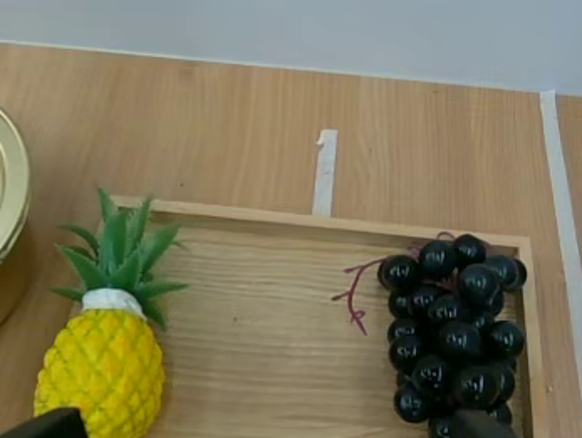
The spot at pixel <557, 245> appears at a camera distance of 16.3 inches.
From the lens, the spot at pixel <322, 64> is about 19.7 inches away.
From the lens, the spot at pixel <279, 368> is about 14.2 inches away.
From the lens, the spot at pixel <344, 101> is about 19.2 inches away.
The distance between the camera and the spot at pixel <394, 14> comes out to 17.9 inches.
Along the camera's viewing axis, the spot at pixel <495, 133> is 18.5 inches out.
